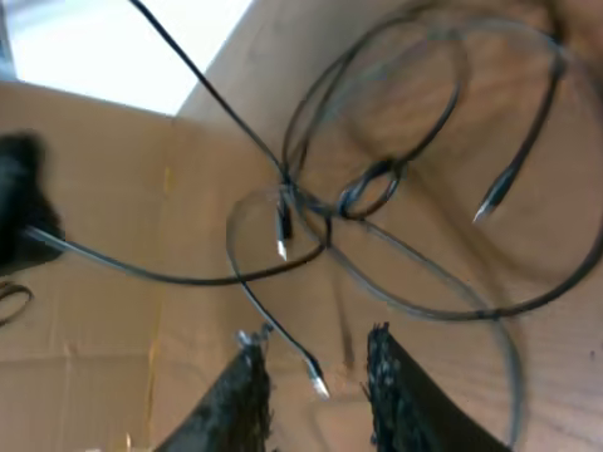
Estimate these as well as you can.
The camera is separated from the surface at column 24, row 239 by 22.7 centimetres.
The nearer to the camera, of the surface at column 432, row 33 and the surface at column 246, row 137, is the surface at column 432, row 33.
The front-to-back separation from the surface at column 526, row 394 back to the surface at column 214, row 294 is 43.7 centimetres.
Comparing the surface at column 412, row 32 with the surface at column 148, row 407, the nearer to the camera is the surface at column 412, row 32.
